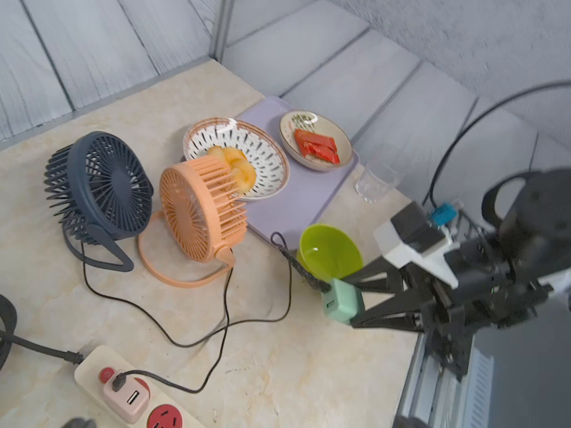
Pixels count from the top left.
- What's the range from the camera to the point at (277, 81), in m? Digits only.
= 0.814
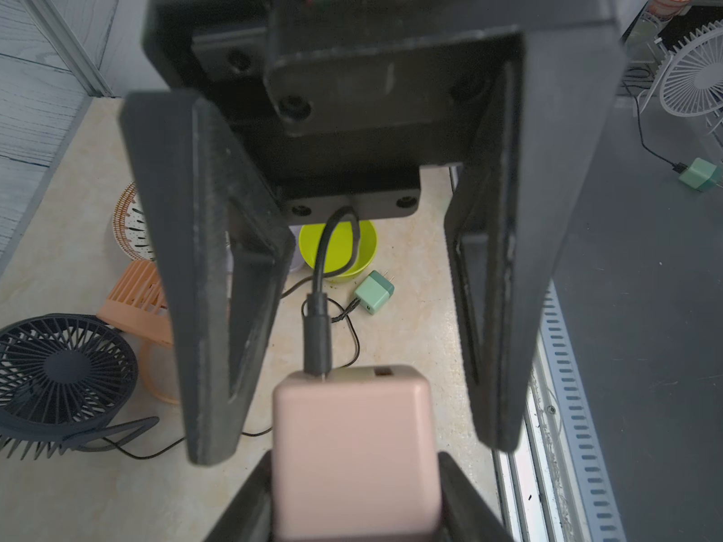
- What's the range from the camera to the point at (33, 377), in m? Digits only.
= 0.261
